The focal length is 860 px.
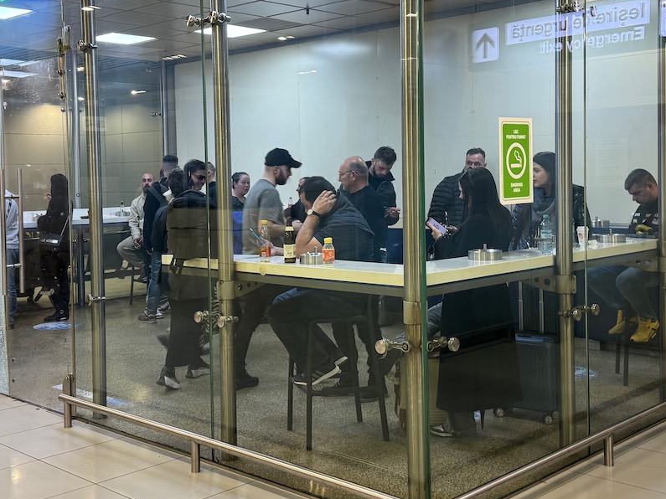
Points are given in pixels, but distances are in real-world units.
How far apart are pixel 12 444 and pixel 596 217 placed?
11.7 feet

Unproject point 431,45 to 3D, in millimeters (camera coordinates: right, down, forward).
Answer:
(423, -883, 3714)

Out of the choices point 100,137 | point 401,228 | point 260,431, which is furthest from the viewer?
point 100,137

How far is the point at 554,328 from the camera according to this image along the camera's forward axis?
4.53 meters

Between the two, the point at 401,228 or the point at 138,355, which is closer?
the point at 401,228

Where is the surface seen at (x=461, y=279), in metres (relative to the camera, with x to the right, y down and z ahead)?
(0.58, 0.13, 3.92)

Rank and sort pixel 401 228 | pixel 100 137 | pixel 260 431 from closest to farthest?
pixel 401 228, pixel 260 431, pixel 100 137

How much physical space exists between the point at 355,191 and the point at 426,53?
2.29ft

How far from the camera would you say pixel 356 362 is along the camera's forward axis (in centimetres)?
402

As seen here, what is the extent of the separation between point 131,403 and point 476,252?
2362 mm

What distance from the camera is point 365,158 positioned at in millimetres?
3881

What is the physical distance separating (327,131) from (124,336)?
2.05 metres

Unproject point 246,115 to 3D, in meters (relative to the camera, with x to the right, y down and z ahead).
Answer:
(-0.45, -0.69, 4.41)

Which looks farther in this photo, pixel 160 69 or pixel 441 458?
pixel 160 69

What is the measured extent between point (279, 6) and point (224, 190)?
1.00m

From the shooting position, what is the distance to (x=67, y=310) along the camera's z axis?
5.71m

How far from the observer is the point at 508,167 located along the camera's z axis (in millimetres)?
4195

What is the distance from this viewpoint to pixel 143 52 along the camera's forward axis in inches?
193

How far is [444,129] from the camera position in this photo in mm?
3789

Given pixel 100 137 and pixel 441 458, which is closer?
pixel 441 458

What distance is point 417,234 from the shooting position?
3.69 meters

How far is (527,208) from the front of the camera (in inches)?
171

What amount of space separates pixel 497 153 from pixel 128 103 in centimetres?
220
